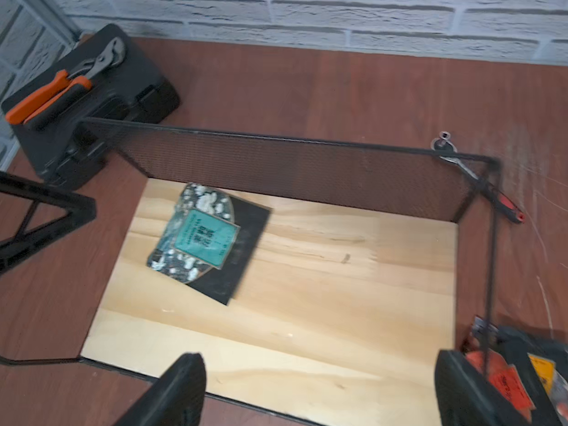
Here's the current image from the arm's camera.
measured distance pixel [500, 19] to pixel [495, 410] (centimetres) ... 54
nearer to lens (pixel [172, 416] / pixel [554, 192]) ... pixel [172, 416]
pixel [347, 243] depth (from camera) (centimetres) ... 26
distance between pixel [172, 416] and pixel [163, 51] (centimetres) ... 68
